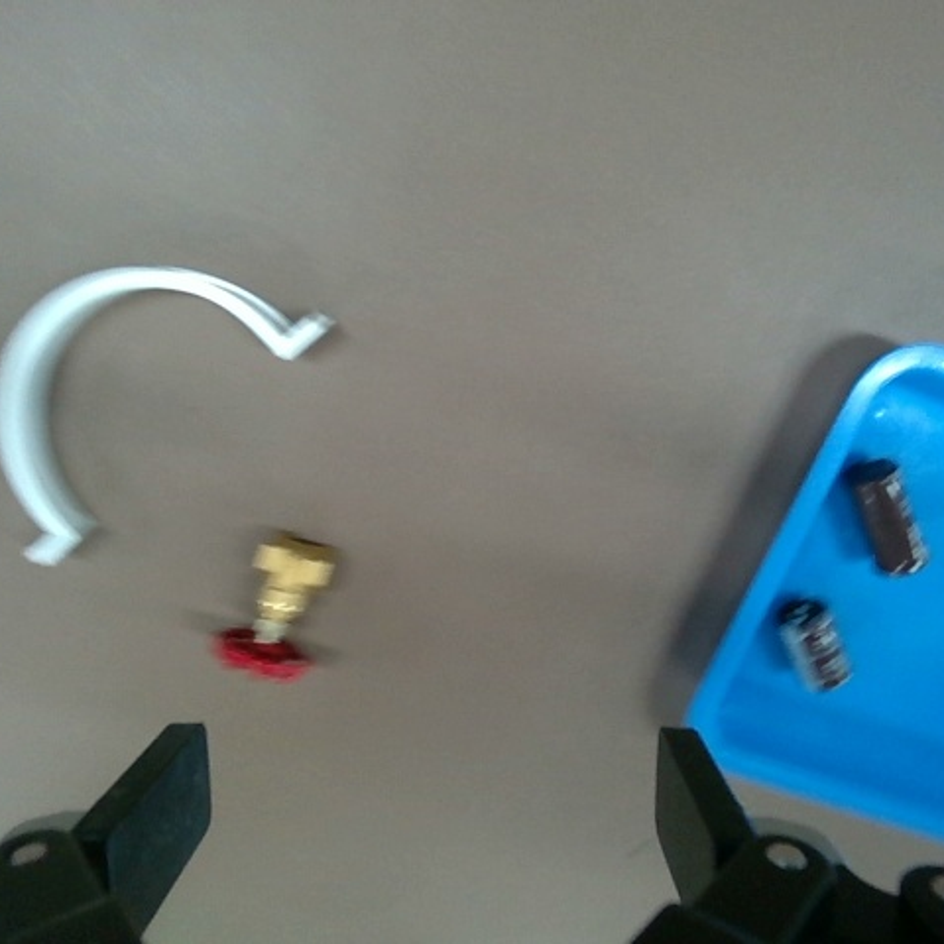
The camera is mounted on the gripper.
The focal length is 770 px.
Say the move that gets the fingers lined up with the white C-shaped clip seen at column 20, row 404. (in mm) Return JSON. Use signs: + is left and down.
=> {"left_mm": 221, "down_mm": -81}
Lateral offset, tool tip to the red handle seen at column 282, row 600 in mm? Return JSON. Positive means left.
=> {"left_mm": 95}
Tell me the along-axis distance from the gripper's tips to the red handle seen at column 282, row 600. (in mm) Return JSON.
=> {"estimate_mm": 239}
